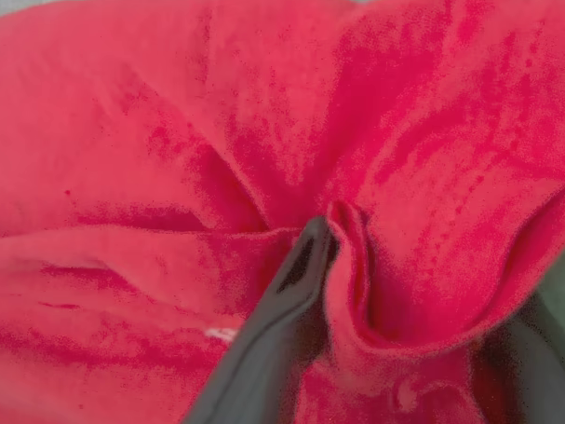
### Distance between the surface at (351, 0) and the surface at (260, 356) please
~0.078 m

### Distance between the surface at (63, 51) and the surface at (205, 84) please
~0.066 m

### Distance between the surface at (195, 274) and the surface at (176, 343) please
~0.029 m

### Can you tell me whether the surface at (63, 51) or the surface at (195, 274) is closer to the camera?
the surface at (195, 274)

